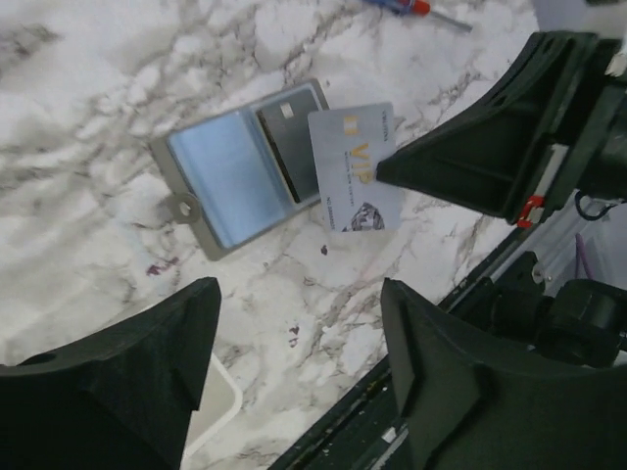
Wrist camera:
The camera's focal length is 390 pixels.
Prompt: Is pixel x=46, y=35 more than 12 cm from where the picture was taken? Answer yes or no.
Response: Yes

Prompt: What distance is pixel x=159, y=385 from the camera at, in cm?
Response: 9 cm

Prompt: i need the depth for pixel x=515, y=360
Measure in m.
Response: 0.07 m

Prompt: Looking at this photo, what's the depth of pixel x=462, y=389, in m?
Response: 0.07 m

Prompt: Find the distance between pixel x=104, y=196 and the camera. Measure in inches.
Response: 11 in

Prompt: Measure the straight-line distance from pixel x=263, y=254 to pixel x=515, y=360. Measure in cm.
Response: 28 cm

